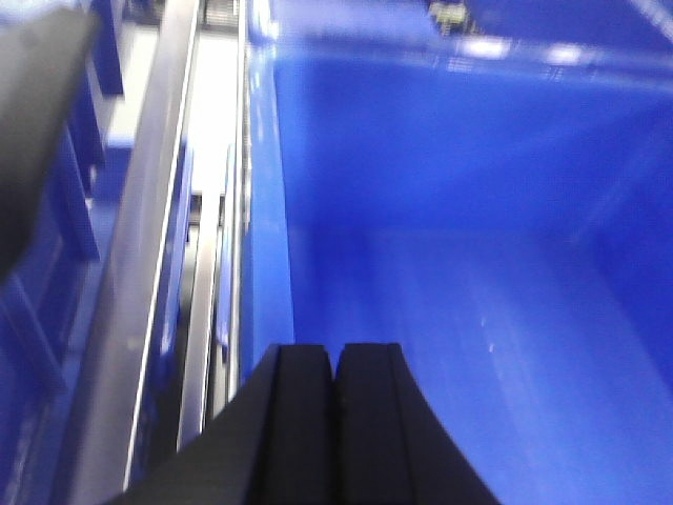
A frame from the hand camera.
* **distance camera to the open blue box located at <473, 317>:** 41.9 cm
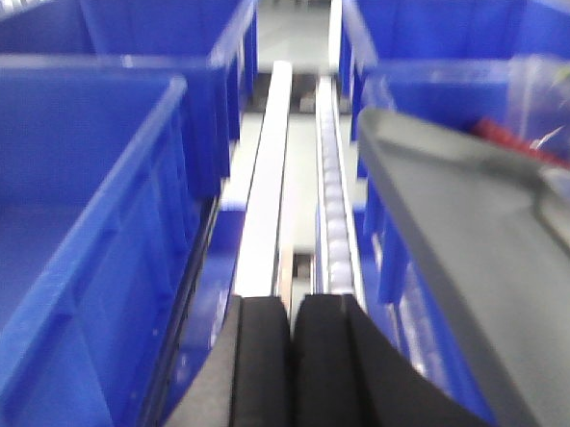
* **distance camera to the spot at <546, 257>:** 31.5 cm
